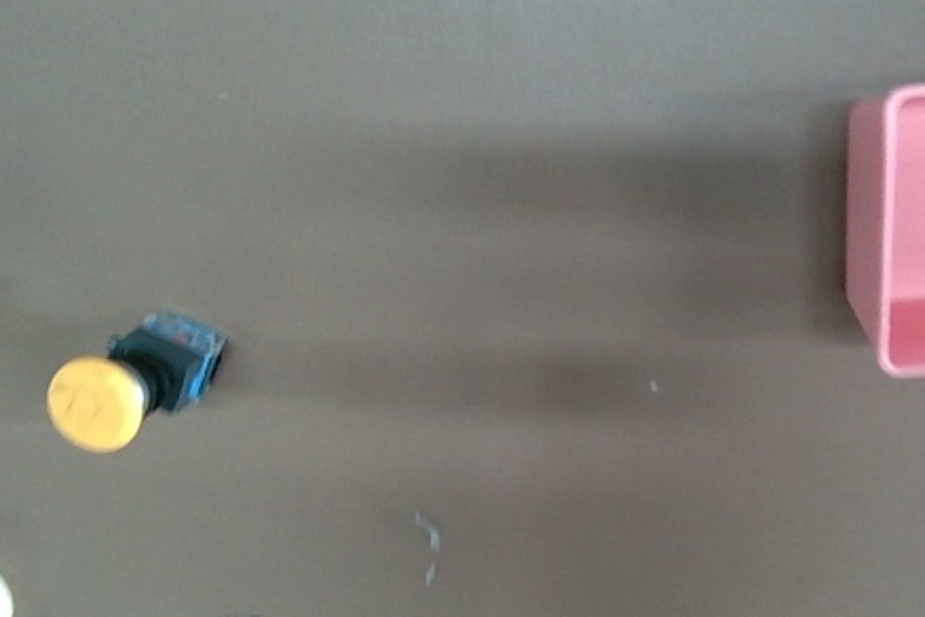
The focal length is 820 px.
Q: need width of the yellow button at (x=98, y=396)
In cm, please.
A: about 4.0 centimetres
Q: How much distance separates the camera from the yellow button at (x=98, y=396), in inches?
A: about 12.8 inches
